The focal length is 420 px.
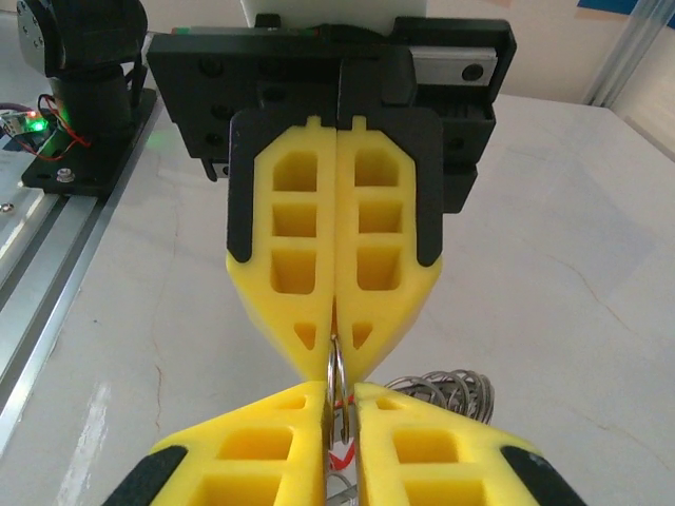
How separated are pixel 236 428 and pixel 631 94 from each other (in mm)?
879

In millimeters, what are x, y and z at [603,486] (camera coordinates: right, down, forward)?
(157, 137, 240)

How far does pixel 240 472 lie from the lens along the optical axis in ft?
0.193

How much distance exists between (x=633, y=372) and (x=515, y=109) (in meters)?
0.470

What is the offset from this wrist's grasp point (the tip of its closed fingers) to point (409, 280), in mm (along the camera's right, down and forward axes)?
(16, -27, 2)

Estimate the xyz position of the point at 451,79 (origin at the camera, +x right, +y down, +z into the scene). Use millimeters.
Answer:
(35, -53, 125)

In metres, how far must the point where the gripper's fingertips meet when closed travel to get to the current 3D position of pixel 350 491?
0.148

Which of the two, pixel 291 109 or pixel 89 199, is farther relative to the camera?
pixel 89 199

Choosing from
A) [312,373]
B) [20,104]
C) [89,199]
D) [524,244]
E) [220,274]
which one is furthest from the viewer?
[20,104]

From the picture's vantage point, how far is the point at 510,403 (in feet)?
0.888

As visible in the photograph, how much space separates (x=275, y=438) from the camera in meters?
0.071

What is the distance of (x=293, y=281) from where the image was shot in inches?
4.15

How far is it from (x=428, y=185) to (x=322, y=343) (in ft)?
0.148

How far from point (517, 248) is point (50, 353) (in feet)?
1.240

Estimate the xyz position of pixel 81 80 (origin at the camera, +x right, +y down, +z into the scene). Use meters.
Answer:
(-0.216, -0.147, 0.349)

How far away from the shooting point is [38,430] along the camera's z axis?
0.215 meters

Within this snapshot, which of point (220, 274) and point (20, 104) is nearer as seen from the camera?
point (220, 274)

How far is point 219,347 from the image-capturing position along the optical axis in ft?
0.873

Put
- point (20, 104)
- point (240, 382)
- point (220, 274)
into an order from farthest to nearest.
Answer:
1. point (20, 104)
2. point (220, 274)
3. point (240, 382)

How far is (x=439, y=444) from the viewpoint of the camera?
0.072 meters

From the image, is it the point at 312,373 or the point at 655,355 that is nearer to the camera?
the point at 312,373

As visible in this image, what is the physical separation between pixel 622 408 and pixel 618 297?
11.8 centimetres

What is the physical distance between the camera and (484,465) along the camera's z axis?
0.060 m

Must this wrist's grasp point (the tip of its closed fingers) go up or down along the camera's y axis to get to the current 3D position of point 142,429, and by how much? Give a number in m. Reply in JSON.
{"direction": "down", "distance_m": 0.062}

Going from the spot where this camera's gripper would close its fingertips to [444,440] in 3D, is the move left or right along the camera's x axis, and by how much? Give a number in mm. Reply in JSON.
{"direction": "right", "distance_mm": 18}

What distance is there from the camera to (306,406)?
0.078 m
